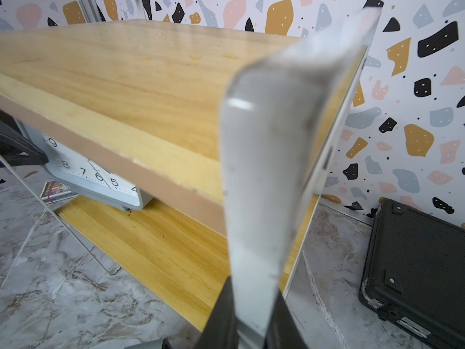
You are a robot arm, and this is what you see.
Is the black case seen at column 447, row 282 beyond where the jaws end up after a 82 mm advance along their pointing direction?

yes

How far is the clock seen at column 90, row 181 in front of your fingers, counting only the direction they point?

156 mm

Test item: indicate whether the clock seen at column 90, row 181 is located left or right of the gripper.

left

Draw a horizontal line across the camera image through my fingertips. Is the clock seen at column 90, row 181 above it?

yes

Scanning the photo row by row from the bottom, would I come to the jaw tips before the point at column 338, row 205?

yes

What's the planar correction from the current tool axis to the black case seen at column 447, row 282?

right by 295 mm and down by 181 mm

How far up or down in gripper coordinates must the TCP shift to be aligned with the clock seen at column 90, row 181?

down by 32 mm

